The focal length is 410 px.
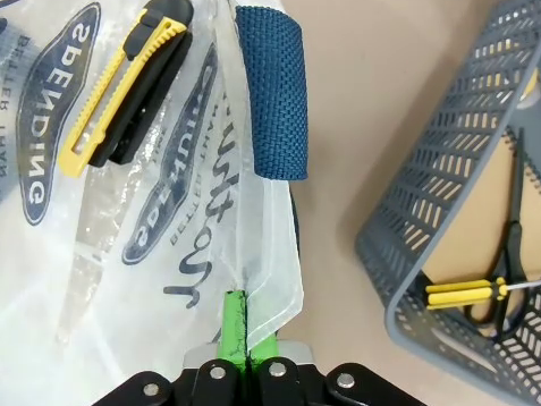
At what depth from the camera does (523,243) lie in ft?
0.97

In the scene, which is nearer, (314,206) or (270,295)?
(270,295)

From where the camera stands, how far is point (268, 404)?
0.09m

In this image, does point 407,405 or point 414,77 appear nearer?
point 407,405

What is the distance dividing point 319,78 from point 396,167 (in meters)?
0.09

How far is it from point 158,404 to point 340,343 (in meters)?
0.26

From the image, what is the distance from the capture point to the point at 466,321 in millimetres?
299

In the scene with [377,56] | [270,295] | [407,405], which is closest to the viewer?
[407,405]

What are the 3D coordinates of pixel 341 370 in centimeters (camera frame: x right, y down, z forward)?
(1.9, 4.4, 10.1)

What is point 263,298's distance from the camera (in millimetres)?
129

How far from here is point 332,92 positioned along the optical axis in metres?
0.29

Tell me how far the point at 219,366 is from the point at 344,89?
0.773ft

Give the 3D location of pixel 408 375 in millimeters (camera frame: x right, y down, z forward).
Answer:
(128, 156, 335)

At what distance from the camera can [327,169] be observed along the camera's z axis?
301 millimetres

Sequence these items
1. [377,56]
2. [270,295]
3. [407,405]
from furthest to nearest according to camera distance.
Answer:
1. [377,56]
2. [270,295]
3. [407,405]

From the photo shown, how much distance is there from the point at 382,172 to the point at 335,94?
0.07 meters

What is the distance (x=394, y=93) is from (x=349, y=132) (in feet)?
0.15

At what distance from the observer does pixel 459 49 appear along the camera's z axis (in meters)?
0.28

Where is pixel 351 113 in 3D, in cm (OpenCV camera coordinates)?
(6.0, -6.5, 29.3)

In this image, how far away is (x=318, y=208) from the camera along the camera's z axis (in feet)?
1.01

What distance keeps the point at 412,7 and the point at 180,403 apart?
0.30m

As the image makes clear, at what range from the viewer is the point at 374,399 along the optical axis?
3.56 inches
